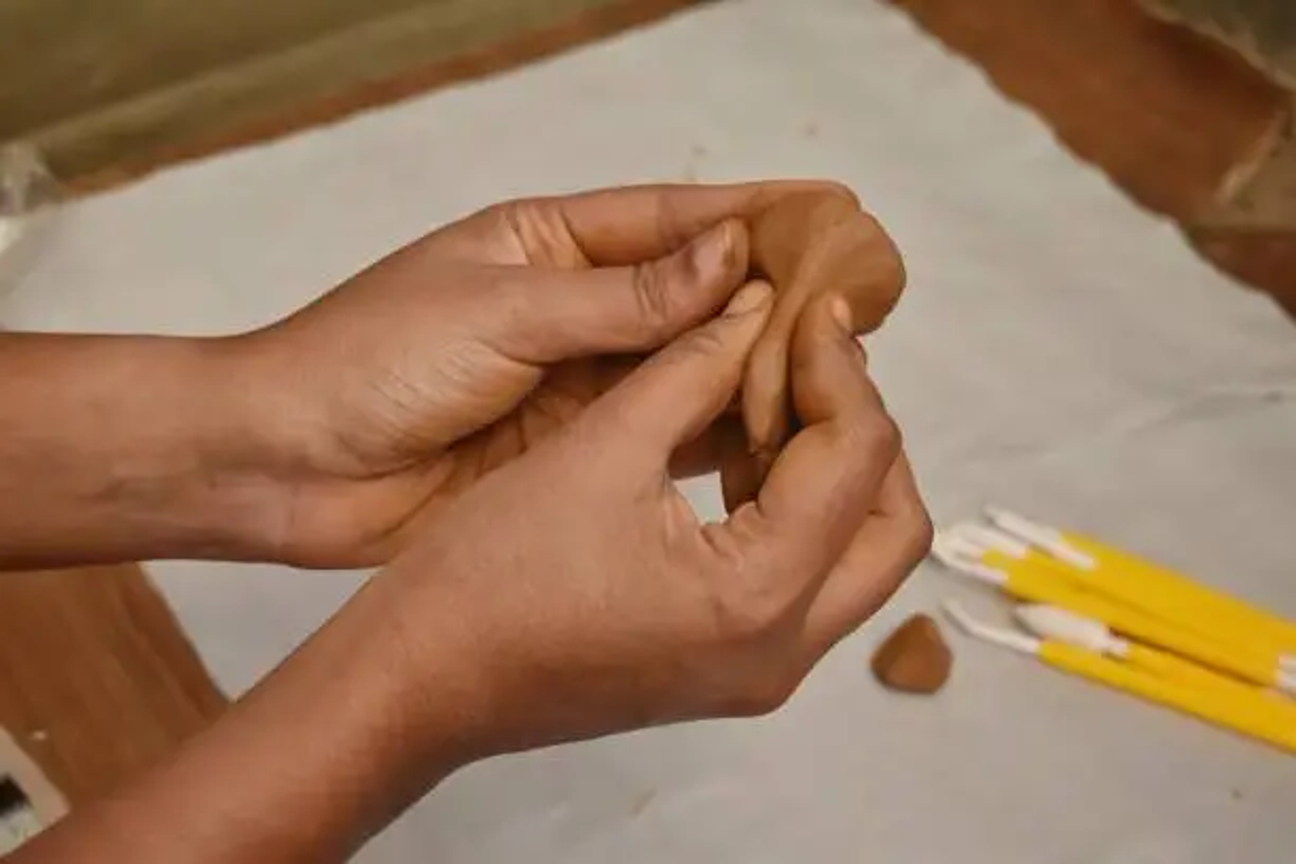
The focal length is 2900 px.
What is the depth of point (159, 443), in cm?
76.8
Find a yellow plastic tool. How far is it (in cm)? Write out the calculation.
Position in the image: (1136, 623)
Opposite edges: (983, 560), (1294, 685)
Size in pixels = sqrt((1294 - 983)**2 + (685 - 560)**2) = 335 px
Physical size ~ 9.7 cm
Distance = focal length * physical size / size in pixels = 2900 * 9.7 / 335 = 84.0 cm
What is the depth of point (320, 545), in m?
0.786
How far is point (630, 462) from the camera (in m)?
0.680
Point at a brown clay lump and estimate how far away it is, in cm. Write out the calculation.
Position in the image: (913, 657)
Opposite edges: (882, 682), (941, 636)
Size in pixels = sqrt((941 - 882)**2 + (682 - 636)**2) = 75 px
Physical size ~ 2.2 cm
Distance = focal length * physical size / size in pixels = 2900 * 2.2 / 75 = 85.1 cm
